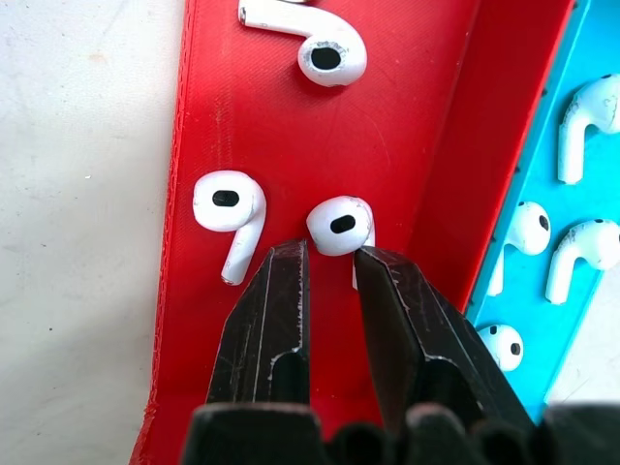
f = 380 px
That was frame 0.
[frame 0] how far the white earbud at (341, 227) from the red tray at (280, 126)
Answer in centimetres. 3.0 cm
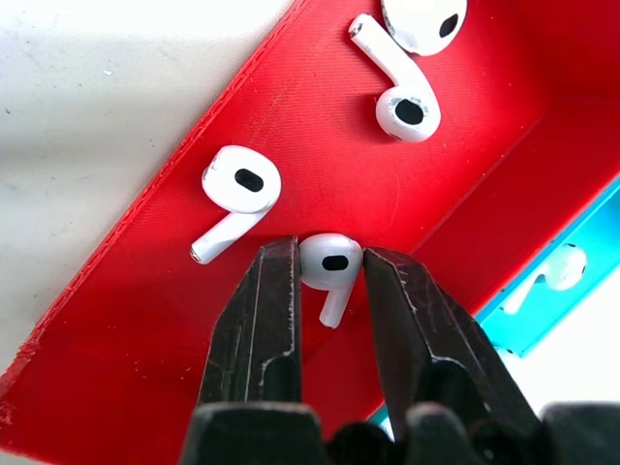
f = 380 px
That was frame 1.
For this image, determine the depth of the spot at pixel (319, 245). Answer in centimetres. 9.9 cm
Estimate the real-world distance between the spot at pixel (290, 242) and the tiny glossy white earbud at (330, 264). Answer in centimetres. 1.2 cm
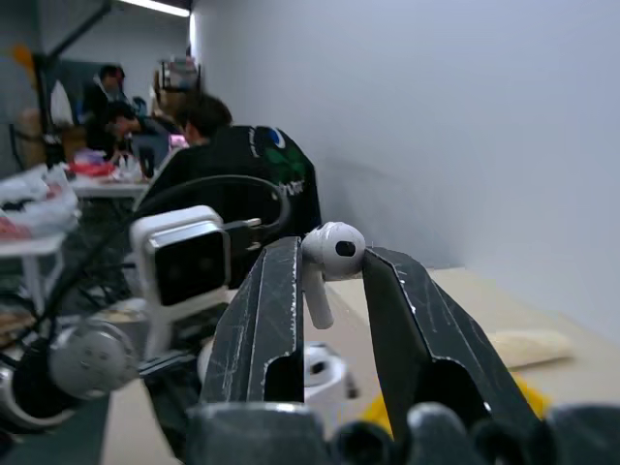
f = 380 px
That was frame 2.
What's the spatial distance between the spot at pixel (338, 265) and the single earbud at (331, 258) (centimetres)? 0.3 cm
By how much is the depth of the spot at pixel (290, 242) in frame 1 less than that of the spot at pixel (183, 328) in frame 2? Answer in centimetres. 12.0 cm
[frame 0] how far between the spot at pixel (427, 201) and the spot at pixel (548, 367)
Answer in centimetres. 8.6 cm
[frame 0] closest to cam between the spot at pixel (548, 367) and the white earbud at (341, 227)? the white earbud at (341, 227)
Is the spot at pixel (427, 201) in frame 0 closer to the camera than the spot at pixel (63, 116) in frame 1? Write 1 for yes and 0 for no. 0
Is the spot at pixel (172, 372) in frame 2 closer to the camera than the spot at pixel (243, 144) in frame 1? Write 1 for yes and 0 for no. 0
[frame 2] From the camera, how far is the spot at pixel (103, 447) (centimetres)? 38.4 cm
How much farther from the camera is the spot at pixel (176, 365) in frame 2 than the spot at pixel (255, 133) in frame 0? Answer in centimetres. 9.4 cm
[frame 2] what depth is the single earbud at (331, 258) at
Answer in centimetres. 9.7 cm
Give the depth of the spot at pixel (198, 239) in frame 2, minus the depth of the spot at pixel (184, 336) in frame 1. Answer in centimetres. 10.2 cm
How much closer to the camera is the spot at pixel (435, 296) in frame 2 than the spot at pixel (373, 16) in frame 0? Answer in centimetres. 2.1 cm
